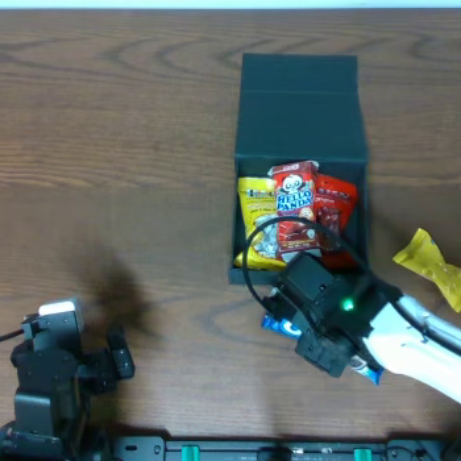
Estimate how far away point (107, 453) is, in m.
0.727
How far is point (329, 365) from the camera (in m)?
0.760
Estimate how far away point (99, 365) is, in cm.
70.9
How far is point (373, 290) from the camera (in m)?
0.606
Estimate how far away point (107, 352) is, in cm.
70.6
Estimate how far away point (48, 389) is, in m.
0.574
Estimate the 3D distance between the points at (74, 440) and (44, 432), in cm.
5.2
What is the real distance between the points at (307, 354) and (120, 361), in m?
0.233
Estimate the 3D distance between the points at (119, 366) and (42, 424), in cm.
16.8
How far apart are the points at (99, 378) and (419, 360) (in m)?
0.386
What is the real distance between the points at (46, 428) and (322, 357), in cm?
34.3
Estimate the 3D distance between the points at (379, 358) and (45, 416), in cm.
32.3
